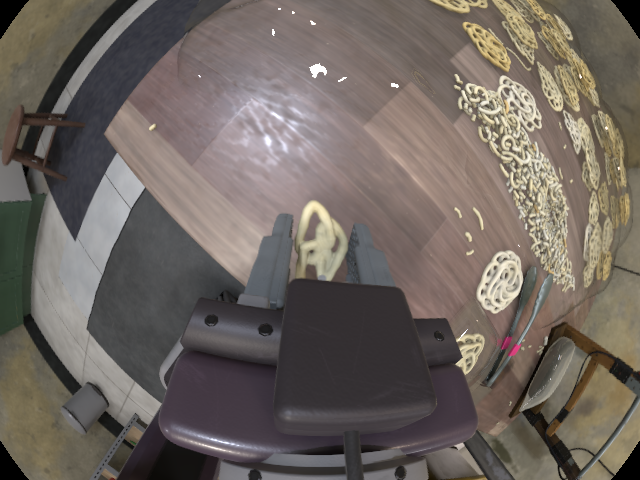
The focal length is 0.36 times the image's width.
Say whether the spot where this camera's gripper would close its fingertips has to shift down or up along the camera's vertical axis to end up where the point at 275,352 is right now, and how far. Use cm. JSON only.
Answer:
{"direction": "down", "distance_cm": 3.6}

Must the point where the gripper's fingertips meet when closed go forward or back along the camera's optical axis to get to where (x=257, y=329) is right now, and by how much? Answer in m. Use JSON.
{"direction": "back", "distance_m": 0.094}

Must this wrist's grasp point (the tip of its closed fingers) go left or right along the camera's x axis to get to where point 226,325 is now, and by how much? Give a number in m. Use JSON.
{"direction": "left", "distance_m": 0.030}

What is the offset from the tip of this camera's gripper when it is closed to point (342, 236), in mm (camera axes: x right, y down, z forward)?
(15, 1, -1)

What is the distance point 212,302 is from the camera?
0.069m

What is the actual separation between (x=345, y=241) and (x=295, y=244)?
0.114 ft

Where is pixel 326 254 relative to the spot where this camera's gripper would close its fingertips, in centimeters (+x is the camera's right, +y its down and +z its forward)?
(0.4, 1.3, -0.3)

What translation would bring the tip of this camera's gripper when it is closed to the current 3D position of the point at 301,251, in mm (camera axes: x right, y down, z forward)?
(-13, 11, -6)

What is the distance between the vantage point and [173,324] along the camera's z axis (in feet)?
2.572

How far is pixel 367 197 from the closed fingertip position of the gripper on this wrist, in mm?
90

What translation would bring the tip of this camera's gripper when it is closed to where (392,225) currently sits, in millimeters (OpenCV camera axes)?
(75, -12, 71)

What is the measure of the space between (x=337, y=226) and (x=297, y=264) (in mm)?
38

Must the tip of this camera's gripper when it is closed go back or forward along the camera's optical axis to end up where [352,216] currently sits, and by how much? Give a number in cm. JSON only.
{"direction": "forward", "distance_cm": 6.7}

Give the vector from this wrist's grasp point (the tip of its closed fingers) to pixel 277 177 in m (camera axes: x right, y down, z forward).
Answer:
(-0.042, -0.058, 0.057)

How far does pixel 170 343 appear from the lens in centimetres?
79.4

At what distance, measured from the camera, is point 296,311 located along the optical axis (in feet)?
0.154

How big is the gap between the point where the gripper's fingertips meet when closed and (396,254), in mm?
112

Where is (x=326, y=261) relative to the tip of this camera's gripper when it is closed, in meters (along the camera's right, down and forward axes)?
(0.004, 0.018, -0.002)

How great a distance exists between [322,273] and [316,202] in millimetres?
48

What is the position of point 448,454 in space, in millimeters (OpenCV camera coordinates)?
(508, 849, 505)
